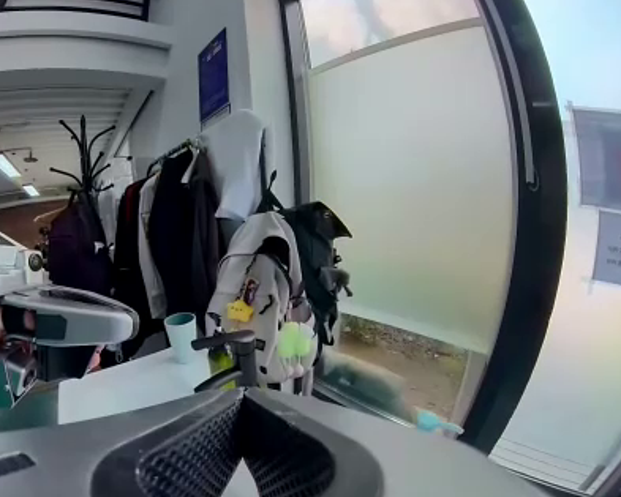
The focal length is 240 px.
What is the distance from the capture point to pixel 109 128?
3.014 feet

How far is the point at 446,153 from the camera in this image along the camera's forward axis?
864 millimetres

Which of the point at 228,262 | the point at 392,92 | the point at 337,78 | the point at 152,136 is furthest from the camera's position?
the point at 152,136

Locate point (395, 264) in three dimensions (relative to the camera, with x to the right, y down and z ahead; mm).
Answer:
(365, 63, 1031)

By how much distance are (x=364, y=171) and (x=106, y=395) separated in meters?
1.211

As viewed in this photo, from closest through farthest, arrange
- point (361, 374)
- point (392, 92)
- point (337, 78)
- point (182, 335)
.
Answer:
1. point (182, 335)
2. point (392, 92)
3. point (337, 78)
4. point (361, 374)

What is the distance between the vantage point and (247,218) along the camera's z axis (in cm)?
80.4

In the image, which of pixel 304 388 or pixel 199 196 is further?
pixel 304 388

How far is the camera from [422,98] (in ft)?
2.894

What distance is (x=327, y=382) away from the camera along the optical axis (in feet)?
4.498

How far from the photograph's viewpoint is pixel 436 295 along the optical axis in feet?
3.054

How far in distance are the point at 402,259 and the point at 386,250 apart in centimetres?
7.9

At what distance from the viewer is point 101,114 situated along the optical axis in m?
2.019

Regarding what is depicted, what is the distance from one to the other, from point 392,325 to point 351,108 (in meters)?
1.002

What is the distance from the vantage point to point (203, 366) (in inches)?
20.10

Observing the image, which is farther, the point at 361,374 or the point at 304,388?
the point at 361,374

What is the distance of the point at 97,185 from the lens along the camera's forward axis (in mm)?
968

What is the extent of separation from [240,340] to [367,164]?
957 millimetres

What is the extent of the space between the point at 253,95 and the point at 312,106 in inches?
13.78

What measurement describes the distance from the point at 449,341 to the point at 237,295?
85.3cm

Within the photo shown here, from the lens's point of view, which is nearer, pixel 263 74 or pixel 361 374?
pixel 263 74

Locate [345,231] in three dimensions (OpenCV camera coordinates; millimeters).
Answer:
(121, -61, 850)

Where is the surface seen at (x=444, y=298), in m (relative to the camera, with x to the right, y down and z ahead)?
(0.535, 0.185, 0.911)
